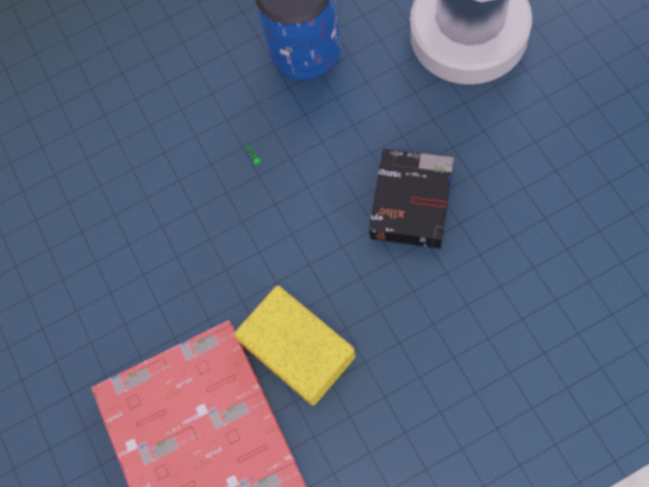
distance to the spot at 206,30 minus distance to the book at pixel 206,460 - 17.1 centimetres
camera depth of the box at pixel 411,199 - 81.7 centimetres
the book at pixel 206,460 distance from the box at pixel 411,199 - 30.1 centimetres
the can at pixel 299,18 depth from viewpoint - 79.9 centimetres
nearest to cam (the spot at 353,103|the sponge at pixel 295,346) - The sponge at pixel 295,346
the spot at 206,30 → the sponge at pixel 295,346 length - 37.2 centimetres
